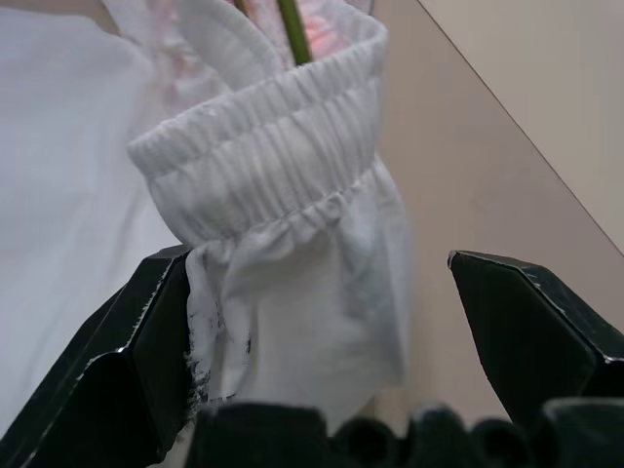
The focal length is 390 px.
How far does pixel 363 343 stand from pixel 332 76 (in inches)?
2.49

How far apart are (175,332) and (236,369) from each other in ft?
0.06

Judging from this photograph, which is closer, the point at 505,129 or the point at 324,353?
the point at 324,353

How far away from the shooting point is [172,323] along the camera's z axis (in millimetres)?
69

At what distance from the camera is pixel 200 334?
0.248 feet

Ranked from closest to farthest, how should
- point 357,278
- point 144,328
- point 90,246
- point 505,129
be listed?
1. point 144,328
2. point 357,278
3. point 90,246
4. point 505,129

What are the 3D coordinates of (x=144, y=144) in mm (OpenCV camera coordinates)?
(-29, -15, 68)

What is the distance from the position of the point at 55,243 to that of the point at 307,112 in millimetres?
178

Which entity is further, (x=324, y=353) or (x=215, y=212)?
(x=324, y=353)

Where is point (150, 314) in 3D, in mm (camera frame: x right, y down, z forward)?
(-26, 14, 64)

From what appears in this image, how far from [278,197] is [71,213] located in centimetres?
17.3

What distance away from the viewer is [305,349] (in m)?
0.10

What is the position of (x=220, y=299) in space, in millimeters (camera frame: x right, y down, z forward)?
(-18, 14, 77)

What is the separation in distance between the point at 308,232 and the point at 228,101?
1.10 inches

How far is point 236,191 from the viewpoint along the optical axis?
7.0cm

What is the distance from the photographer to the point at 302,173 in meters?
0.07

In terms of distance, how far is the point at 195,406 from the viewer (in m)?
0.07

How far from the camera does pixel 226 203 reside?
0.234ft

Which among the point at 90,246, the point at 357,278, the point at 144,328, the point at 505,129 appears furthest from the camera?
the point at 505,129

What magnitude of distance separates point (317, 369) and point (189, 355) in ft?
0.12

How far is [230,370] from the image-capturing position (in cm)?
8.0

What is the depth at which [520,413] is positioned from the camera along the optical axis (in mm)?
72

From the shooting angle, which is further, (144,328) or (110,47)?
(110,47)
